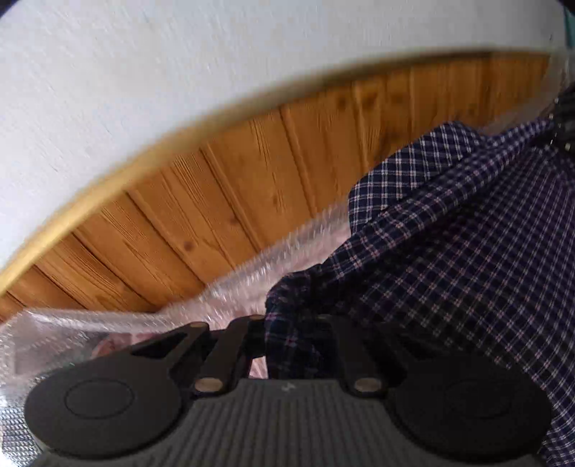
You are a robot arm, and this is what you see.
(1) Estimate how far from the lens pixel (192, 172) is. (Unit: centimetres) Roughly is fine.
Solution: 32
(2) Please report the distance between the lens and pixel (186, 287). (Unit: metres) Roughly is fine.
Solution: 0.40
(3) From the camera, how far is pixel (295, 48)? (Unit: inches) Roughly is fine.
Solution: 11
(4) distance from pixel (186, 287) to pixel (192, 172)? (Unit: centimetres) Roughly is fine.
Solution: 18
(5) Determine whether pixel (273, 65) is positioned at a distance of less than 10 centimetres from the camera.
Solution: No
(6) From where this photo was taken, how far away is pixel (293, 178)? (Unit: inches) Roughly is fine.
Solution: 15
